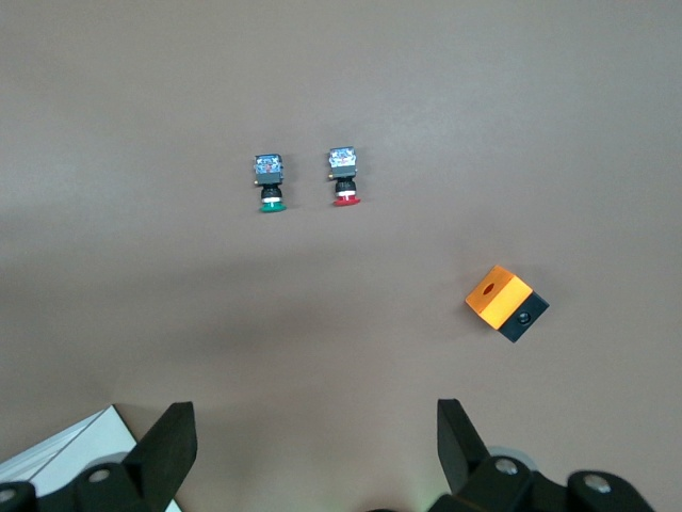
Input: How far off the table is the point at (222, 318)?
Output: It's 0.0 in up.
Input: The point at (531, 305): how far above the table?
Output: Its height is 3.0 in.
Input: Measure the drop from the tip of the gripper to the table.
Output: The drop is 17.9 in.
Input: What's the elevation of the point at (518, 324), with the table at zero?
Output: Its height is 3.0 in.
